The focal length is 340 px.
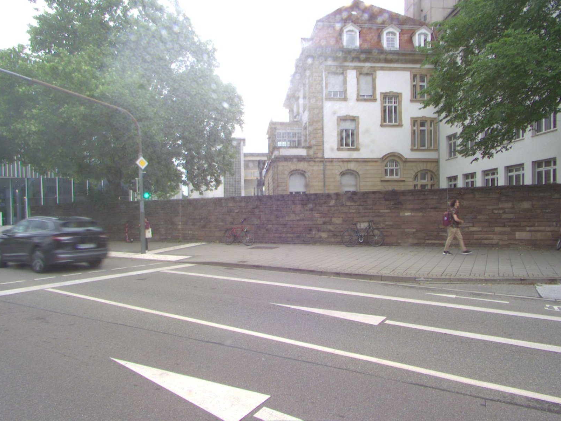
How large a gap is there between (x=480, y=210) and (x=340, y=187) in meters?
18.4

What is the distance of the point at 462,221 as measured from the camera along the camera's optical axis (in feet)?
37.2

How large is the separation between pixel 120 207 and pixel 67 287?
1409 cm

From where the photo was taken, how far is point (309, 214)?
15.8m

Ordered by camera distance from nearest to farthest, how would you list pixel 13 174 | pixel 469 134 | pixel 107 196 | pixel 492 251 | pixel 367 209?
pixel 492 251 < pixel 469 134 < pixel 367 209 < pixel 107 196 < pixel 13 174

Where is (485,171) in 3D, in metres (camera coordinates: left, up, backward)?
(-15.42, 2.82, -25.97)

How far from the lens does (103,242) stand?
10.2 m

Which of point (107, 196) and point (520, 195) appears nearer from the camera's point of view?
point (520, 195)

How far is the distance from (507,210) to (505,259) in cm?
307

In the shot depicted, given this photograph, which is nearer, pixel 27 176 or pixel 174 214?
pixel 174 214

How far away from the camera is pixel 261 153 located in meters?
59.9

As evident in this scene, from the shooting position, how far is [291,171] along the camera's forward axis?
100 ft

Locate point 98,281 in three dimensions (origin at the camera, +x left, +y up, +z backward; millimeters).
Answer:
(4447, -1666, -8368)

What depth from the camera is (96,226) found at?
10964 millimetres

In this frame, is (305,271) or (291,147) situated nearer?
(305,271)

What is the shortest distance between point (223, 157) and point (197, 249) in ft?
45.0

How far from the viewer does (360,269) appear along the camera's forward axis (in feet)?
30.8

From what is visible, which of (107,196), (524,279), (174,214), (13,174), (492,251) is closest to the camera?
(524,279)

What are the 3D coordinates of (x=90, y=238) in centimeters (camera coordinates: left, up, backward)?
(548, -78, -989)

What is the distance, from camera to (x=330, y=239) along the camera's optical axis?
15.4m

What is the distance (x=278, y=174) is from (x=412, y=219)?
1756cm

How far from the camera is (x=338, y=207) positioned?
15.2m

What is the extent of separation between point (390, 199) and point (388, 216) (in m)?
0.70
